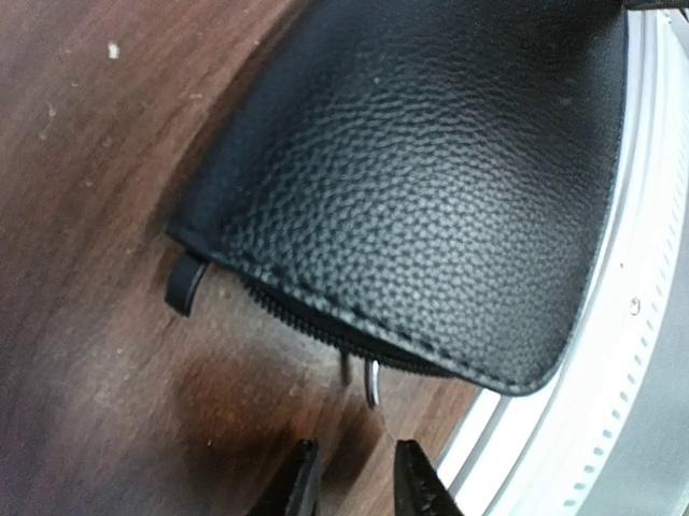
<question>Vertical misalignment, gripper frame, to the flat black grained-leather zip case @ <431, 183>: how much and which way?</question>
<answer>up 2.9 in</answer>
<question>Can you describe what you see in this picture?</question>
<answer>A black leather-look case with a zip is seen up close above a dark brown wood-grain surface, with a pale strip and a grey area to the right and dark gripper tips at the bottom edge.</answer>
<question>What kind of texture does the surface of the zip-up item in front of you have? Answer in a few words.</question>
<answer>Pebbled, leather-like grain</answer>
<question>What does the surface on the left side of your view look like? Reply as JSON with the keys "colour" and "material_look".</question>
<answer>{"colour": "dark reddish-brown", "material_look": "wood grain"}</answer>
